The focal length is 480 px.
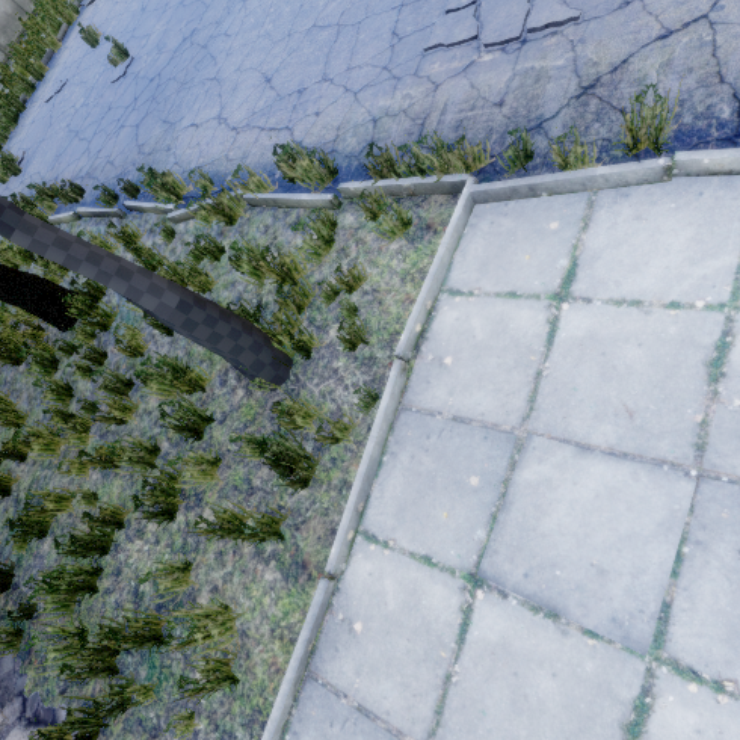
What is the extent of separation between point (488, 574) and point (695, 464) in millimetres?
1334

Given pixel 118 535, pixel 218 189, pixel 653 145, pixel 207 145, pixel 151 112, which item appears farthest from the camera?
pixel 151 112

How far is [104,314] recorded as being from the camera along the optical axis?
6703mm

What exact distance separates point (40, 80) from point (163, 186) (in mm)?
11003

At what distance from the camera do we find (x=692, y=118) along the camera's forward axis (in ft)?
11.0

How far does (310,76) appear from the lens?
648 cm

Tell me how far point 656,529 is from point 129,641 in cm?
414

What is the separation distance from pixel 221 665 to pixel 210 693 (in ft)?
0.78

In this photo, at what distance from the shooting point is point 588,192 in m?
3.57

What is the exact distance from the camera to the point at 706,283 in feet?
9.37

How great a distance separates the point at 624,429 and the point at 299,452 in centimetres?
238

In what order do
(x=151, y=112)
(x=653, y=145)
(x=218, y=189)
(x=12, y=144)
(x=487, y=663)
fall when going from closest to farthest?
(x=487, y=663), (x=653, y=145), (x=218, y=189), (x=151, y=112), (x=12, y=144)

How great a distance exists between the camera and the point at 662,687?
2.21 m

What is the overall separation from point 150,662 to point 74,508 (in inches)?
90.1

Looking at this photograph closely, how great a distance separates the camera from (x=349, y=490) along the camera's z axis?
3687 millimetres

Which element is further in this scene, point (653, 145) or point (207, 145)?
point (207, 145)

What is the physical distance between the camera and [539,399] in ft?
10.3

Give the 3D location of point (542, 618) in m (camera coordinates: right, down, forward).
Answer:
(1.00, 1.43, 2.62)

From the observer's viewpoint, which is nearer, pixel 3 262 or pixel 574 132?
pixel 574 132

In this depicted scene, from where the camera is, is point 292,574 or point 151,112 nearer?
point 292,574

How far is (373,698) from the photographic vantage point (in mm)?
2961

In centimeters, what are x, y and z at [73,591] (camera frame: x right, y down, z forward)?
(-278, 211, 464)

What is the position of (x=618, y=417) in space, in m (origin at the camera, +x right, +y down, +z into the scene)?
(1.52, 0.30, 2.83)
